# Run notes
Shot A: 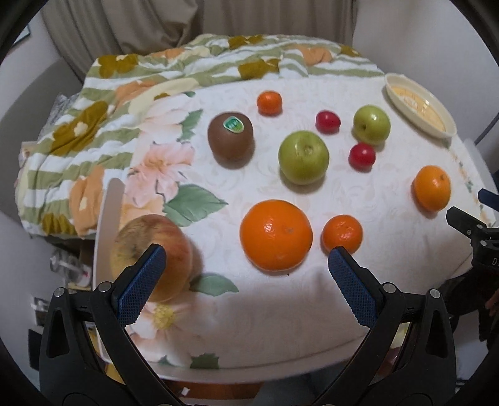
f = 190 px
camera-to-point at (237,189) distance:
8 inches
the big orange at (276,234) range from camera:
5 inches
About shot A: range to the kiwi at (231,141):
8 inches
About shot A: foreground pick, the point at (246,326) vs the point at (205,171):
the point at (246,326)
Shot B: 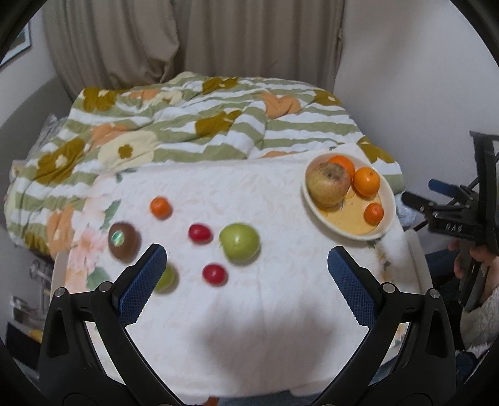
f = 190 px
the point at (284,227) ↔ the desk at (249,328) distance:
7 inches
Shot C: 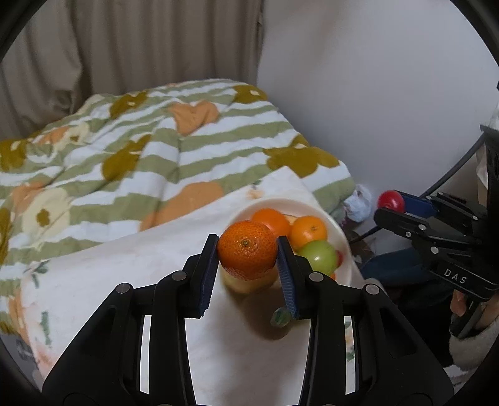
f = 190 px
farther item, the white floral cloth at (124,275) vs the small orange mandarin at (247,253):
the white floral cloth
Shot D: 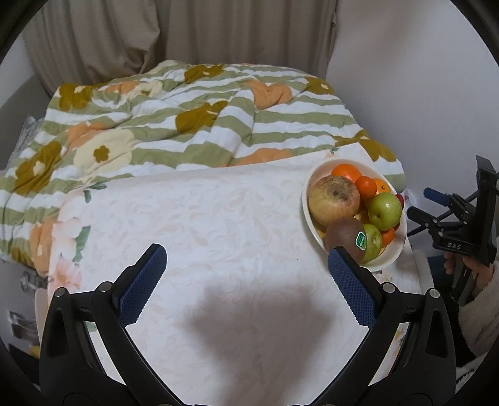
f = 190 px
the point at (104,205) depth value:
10 inches
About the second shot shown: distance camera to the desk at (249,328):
8 inches
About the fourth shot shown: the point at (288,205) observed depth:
11 inches
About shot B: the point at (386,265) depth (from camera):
10 inches
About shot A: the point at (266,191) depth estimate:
8 inches
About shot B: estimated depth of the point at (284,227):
12 inches
